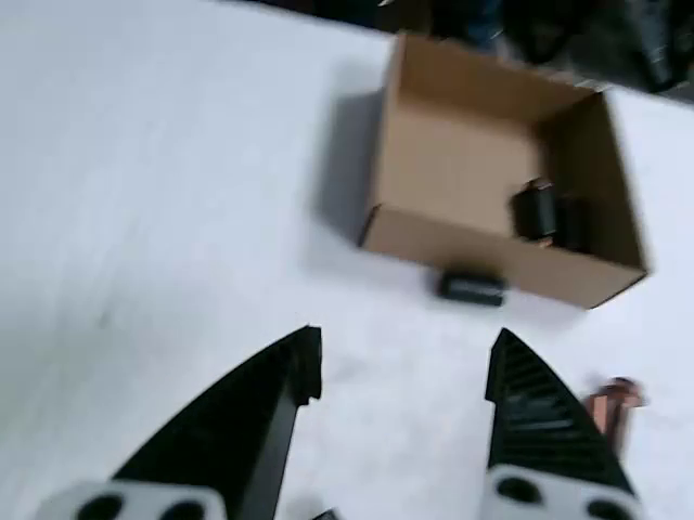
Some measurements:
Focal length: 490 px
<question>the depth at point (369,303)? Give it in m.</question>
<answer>Approximately 0.278 m.</answer>
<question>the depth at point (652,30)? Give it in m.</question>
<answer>Approximately 1.818 m.</answer>
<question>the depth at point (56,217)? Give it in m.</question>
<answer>Approximately 0.267 m.</answer>
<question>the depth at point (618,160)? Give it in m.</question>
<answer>Approximately 0.327 m.</answer>
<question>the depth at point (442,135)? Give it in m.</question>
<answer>Approximately 0.367 m.</answer>
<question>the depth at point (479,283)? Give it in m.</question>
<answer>Approximately 0.286 m.</answer>
